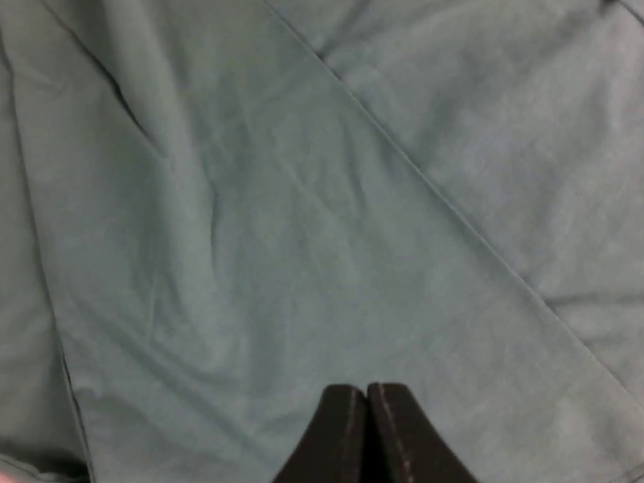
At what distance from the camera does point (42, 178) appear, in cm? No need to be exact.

35 cm

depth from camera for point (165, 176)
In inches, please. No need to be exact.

14 in

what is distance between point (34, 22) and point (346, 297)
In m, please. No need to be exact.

0.21 m

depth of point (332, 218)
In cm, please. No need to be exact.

35 cm

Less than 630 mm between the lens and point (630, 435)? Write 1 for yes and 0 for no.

1

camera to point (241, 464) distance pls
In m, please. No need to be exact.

0.32 m

